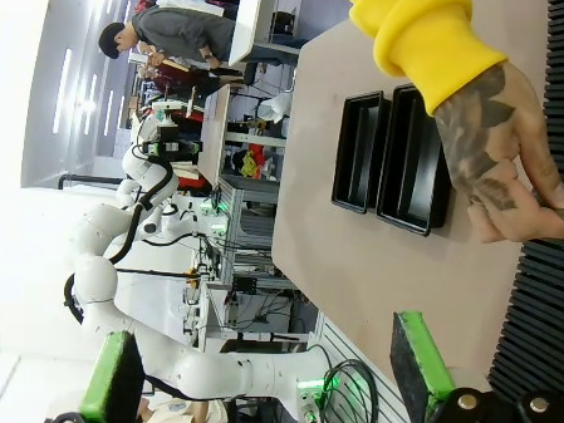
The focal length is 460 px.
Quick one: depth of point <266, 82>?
about 4.58 metres
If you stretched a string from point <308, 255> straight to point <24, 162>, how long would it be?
about 3.84 metres
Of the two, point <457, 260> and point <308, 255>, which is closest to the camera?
point <457, 260>
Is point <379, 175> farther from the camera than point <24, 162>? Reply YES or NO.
NO
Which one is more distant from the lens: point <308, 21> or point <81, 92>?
point <81, 92>
